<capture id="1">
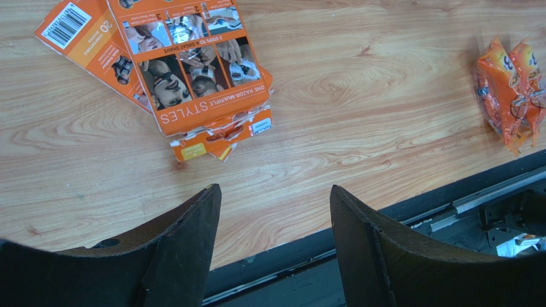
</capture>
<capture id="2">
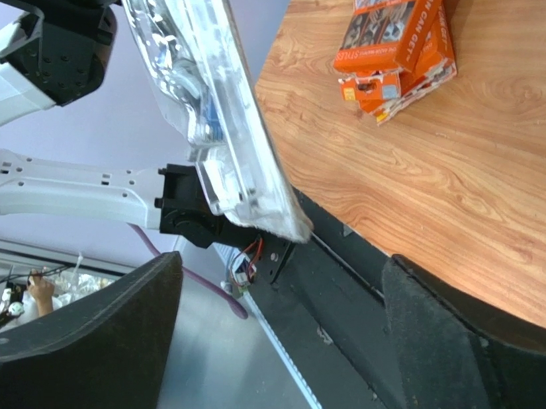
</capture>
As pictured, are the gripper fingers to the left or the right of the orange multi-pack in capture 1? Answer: right
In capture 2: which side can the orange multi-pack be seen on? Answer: right
